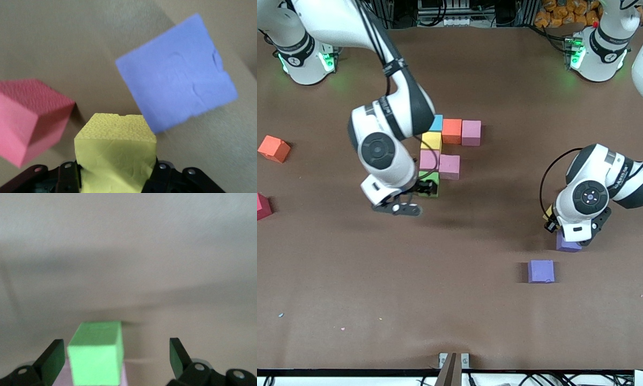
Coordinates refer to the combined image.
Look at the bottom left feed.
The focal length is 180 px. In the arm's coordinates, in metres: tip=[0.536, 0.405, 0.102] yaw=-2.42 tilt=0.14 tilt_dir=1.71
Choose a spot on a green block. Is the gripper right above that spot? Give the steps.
Green block: pixel (96, 353)
Where the gripper would land: (126, 300)
Offset right in the picture ~ -0.032 m
Offset up in the picture ~ -0.044 m
Picture right, in the arm's axes = (cos(yaw), sin(yaw)) = (cos(-2.42), sin(-2.42)) = (-0.751, -0.661)
Picture up, in the arm's axes = (-sin(yaw), cos(yaw)) = (0.661, -0.751)
Move = offset right * picture right + offset up * picture up = -0.032 * (-0.751, -0.661) + (-0.044) * (0.661, -0.751) = (-0.005, 0.054) m
Target = tip + move = (0.536, 0.405) + (-0.005, 0.054) = (0.531, 0.459) m
Length of the move = sqrt((-0.005)**2 + 0.054**2) = 0.054 m
Lined up (within 0.02 m)? 0.054 >= 0.02, so no
